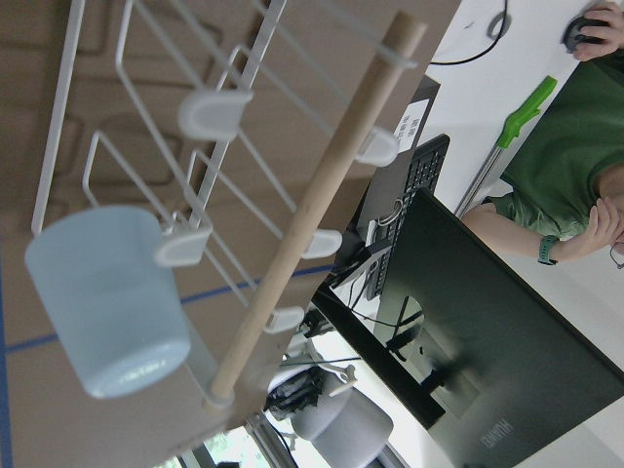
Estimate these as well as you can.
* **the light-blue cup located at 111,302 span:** 101 millimeters
